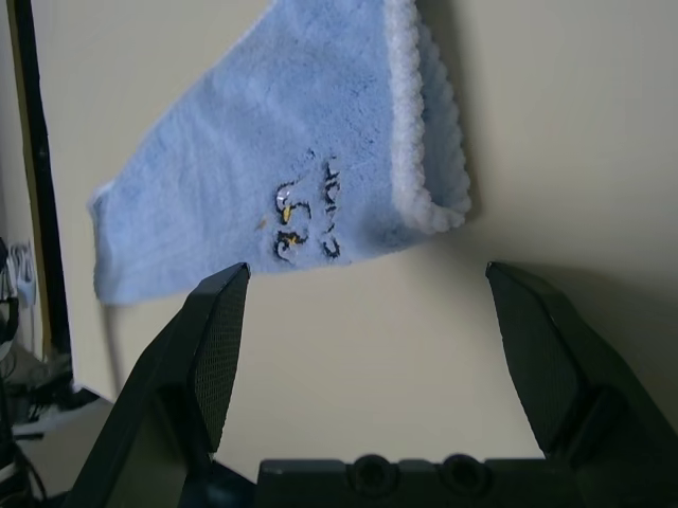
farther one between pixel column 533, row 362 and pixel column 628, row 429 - Pixel column 533, row 362.
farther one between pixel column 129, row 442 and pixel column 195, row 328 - Pixel column 195, row 328.
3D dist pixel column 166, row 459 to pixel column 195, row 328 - 2.7 cm.
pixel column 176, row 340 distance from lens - 9.2 cm.
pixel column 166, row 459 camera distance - 8.3 cm.
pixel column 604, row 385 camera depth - 7.5 cm.
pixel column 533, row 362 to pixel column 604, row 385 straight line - 2.5 cm.
